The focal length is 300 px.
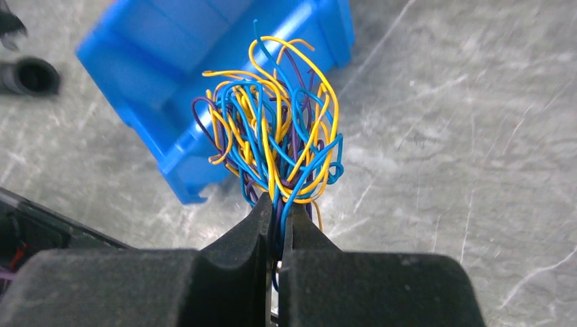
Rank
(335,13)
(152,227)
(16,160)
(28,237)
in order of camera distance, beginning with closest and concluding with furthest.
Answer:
1. (335,13)
2. (152,227)
3. (28,237)
4. (16,160)

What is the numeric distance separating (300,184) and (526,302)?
0.241m

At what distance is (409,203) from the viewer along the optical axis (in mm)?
268

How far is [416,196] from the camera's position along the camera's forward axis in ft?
0.875

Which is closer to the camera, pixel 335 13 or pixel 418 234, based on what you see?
pixel 335 13

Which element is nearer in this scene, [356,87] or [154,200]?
[356,87]

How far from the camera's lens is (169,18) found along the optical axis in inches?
11.19

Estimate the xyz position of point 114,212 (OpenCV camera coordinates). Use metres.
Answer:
(-0.228, 0.064, 0.373)

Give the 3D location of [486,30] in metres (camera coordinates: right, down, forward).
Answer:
(0.173, -0.117, 0.261)

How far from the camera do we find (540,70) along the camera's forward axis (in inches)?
9.68

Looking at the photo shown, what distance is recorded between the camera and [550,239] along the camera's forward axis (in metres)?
0.233

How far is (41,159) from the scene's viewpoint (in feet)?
1.392

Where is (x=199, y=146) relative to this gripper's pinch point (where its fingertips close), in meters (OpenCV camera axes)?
(-0.063, -0.030, 0.067)

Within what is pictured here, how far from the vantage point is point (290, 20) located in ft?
0.658

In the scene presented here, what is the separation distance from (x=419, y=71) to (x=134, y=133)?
33.9cm

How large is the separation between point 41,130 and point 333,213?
44.3cm

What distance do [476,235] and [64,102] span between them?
21.09 inches

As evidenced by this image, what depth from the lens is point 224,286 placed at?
0.148ft

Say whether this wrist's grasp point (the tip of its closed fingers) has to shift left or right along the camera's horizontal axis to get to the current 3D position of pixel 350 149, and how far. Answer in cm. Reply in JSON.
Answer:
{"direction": "right", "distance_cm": 6.1}

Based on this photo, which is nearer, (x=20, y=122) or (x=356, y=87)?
(x=356, y=87)

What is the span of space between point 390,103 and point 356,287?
27.3 centimetres

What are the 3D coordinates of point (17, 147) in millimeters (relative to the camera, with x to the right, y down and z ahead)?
(-419, -22, 442)

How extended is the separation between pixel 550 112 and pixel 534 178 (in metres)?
0.057

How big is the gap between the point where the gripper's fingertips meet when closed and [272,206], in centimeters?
3.0

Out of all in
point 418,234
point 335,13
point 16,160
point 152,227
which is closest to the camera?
point 335,13

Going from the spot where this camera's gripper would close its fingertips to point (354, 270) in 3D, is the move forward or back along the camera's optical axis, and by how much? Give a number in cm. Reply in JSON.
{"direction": "back", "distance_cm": 11.7}

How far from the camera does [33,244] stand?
39.9 cm
